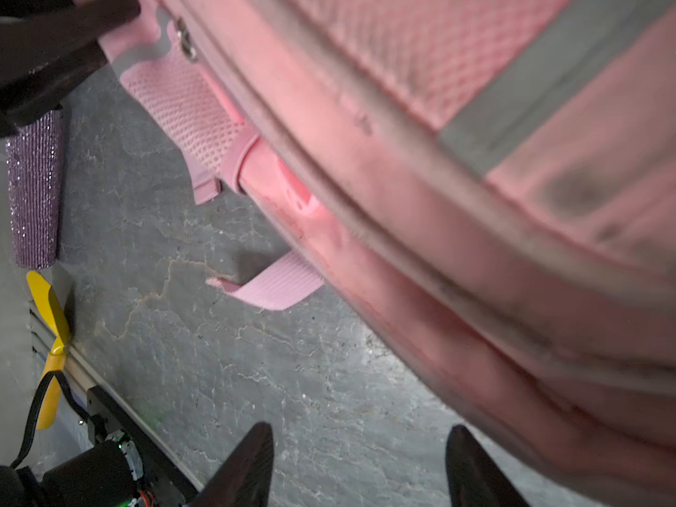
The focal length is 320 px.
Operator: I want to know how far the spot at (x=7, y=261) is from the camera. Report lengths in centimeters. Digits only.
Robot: 48.1
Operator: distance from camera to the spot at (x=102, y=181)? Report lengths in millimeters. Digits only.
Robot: 328
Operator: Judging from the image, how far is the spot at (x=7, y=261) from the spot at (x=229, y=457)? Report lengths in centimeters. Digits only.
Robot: 58.3
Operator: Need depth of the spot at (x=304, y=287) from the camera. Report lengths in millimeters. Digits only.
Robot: 179
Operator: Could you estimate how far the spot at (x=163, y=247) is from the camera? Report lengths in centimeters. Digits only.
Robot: 27.8
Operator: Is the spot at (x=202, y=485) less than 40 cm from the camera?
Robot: yes
